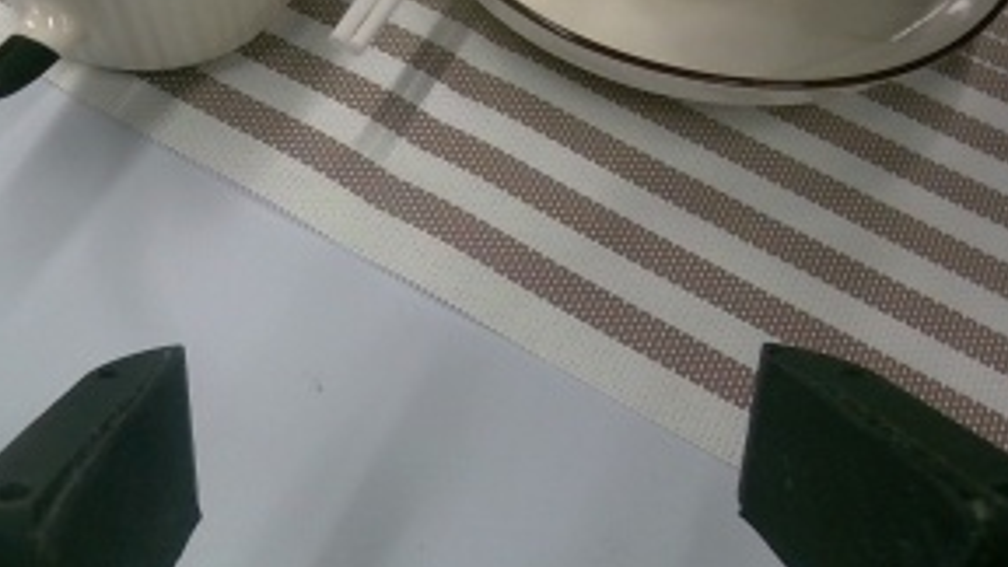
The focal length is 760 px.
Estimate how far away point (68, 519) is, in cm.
6.6
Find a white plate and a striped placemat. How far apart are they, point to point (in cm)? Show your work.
White plate: pixel (796, 33), depth ≈ 22.0 cm
Striped placemat: pixel (894, 229), depth ≈ 20.9 cm
Gap across the image ≈ 6.3 cm
Depth gap = 22.0 − 20.9 = 1.1 cm
Straight-line distance = √(gap across the image² + depth gap²) = √(6.3² + 1.1²) = 6.4 cm
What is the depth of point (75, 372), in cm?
17.9
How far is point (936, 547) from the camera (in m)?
0.07
